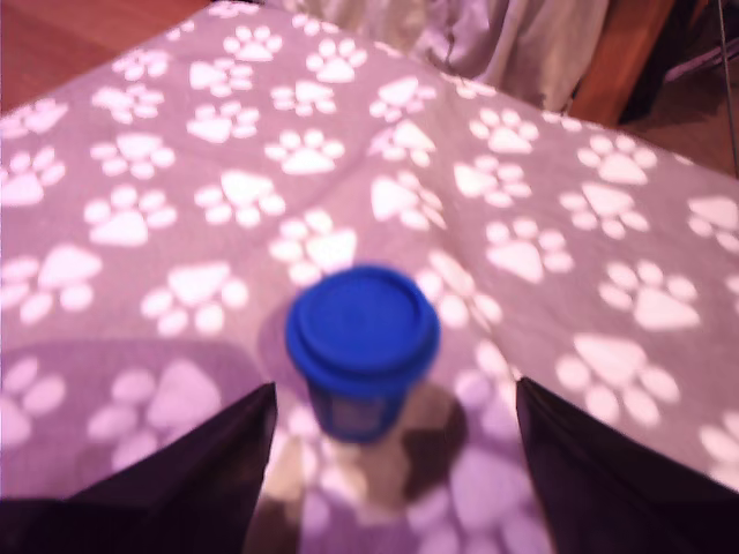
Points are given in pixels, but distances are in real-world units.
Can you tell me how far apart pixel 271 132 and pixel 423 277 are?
114 mm

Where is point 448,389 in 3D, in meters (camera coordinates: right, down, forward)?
(0.022, 0.031, 0.148)

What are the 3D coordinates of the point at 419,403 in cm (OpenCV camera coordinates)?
(1.3, 3.5, 14.8)

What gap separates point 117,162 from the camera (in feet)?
0.709

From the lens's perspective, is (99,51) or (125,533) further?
(99,51)

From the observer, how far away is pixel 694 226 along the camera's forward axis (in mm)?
207

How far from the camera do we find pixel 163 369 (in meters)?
0.151

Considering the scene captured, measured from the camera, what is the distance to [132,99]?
0.817ft

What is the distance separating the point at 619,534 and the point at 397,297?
0.064 meters

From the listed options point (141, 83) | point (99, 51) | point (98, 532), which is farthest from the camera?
point (99, 51)

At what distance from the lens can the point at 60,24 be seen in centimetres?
31.0

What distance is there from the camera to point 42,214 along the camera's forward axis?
193 millimetres

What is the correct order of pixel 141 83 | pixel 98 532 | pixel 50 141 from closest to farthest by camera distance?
pixel 98 532 → pixel 50 141 → pixel 141 83

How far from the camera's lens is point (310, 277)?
178 millimetres

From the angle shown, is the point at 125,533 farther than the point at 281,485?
No

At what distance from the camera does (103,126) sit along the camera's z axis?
23.3 centimetres

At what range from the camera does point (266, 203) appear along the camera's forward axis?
0.205 m

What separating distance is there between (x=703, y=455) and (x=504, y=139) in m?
0.155

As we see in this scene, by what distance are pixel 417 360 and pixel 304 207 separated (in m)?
0.107

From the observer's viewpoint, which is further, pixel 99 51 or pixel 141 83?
pixel 99 51

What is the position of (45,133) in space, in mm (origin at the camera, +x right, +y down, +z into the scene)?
(-142, -64, 227)

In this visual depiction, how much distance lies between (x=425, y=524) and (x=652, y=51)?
1.225 feet

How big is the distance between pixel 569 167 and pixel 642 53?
186mm
